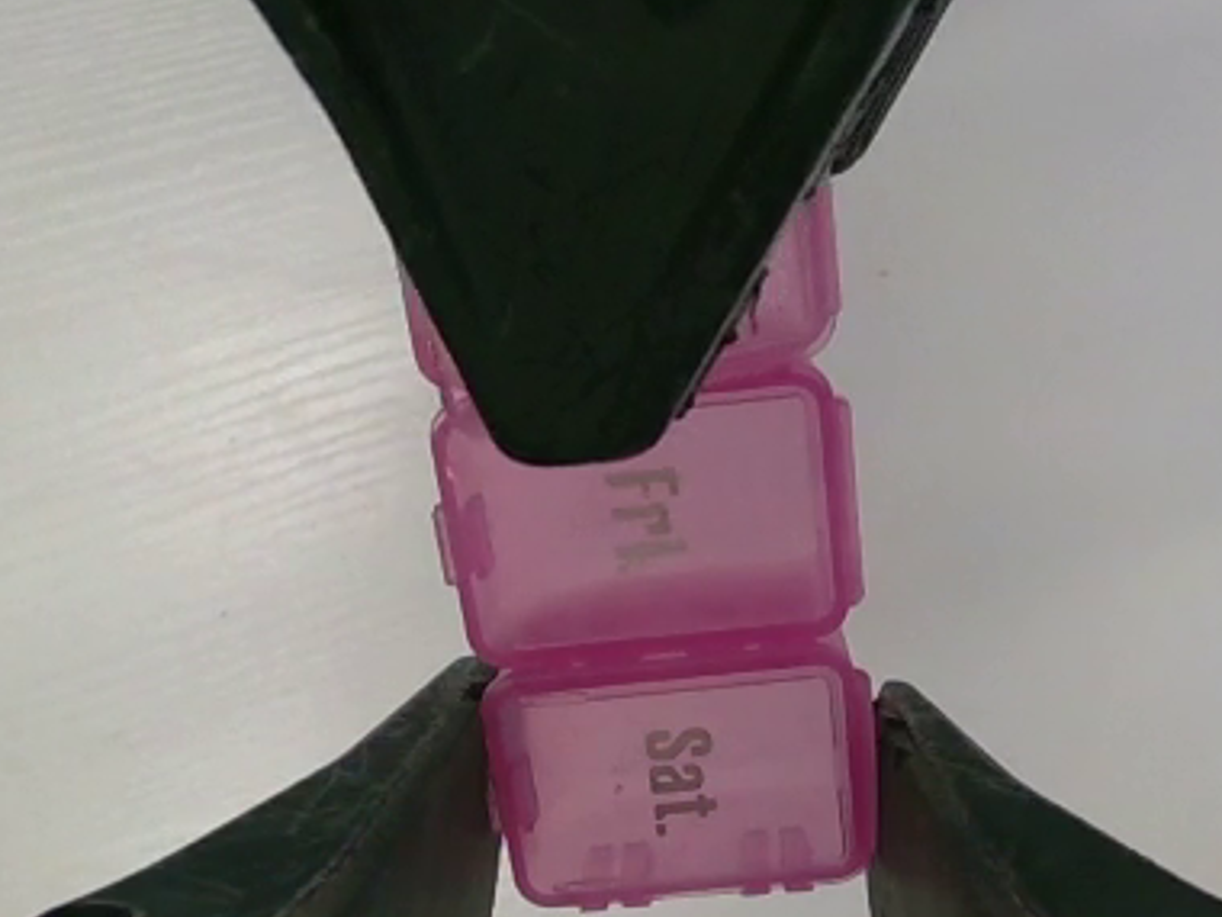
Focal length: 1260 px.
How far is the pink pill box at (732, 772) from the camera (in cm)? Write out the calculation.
Real size ≈ 3.8 cm
Edges: (497, 796), (872, 758)
Apparent size = sqrt((872 - 497)^2 + (796 - 758)^2) = 377 px
Distance = focal length * real size / apparent size = 1260 * 3.8 / 377 = 12.7 cm
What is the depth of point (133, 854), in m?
0.30
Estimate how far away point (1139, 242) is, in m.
0.31
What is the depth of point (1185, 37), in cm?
30.4
